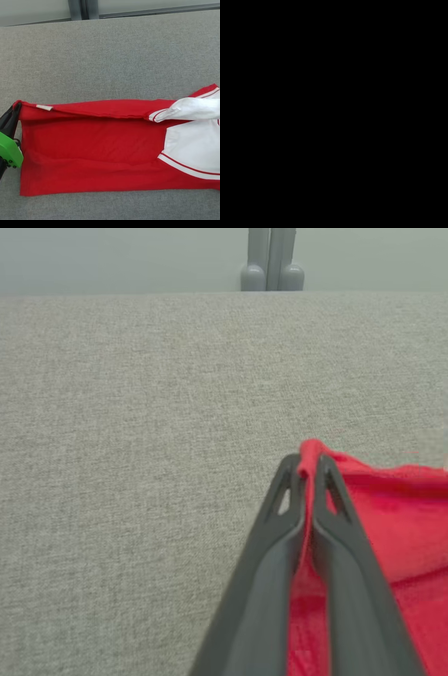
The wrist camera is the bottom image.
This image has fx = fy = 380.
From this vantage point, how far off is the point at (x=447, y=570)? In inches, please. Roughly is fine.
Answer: 6 in
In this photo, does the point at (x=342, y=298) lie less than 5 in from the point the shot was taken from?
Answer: no
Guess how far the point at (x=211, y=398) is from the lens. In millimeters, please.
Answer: 216 mm
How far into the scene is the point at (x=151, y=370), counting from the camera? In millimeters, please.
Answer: 233 mm
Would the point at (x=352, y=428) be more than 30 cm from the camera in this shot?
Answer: no
